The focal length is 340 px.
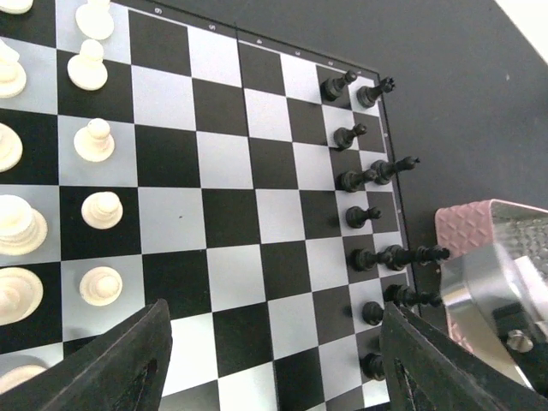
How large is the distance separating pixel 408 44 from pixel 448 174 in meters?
0.145

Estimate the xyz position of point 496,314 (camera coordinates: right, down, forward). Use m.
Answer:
(0.067, 0.032, 0.100)

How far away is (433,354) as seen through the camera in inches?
2.53

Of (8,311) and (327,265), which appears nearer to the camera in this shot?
(8,311)

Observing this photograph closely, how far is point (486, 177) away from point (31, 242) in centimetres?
44.7

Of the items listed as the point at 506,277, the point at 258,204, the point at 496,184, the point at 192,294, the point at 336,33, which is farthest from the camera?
the point at 496,184

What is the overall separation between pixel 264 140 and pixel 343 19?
0.173 metres

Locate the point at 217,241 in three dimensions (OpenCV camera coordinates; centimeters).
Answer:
(-3.0, 1.8, 17.5)

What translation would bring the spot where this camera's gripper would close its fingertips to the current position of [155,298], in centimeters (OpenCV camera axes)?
(-5.5, 0.8, 5.7)

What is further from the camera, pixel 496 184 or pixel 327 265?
pixel 496 184

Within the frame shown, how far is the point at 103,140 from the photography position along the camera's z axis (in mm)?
137

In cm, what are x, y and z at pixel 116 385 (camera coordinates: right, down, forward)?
(-3.1, 3.5, 6.5)

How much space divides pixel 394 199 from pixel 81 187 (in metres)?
0.215

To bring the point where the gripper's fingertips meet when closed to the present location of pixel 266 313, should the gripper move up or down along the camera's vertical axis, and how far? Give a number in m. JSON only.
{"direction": "down", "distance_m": 0.025}

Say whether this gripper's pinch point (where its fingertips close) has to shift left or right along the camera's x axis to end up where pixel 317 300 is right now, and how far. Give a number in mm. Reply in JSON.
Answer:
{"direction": "right", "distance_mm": 25}

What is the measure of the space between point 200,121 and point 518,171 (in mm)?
471

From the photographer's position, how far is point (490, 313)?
0.101 metres

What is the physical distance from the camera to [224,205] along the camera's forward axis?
0.181 m

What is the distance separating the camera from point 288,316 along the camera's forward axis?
7.50 inches

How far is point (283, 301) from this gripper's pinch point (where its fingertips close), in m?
0.097

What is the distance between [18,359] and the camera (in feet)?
0.400

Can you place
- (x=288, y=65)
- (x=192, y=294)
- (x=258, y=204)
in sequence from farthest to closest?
(x=288, y=65), (x=258, y=204), (x=192, y=294)

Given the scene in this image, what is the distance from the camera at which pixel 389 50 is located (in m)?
0.331

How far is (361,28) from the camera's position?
31.3 cm

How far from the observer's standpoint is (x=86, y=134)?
138 mm

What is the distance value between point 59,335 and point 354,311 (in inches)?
6.45
